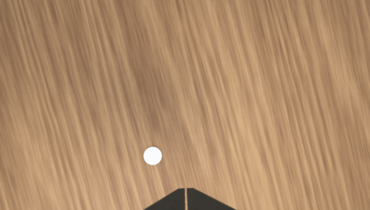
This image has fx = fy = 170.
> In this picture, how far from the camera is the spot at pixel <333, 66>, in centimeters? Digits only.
24.1
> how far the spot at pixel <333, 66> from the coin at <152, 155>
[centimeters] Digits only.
28.9
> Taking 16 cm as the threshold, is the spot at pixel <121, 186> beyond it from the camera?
yes
